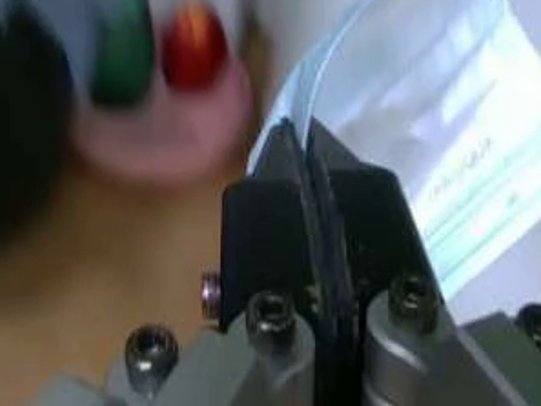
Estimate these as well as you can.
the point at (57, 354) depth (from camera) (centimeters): 45.5
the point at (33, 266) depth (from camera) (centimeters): 49.8
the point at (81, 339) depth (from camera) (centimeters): 46.5
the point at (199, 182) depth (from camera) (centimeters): 58.4
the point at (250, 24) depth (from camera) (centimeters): 74.6
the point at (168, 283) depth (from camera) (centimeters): 50.8
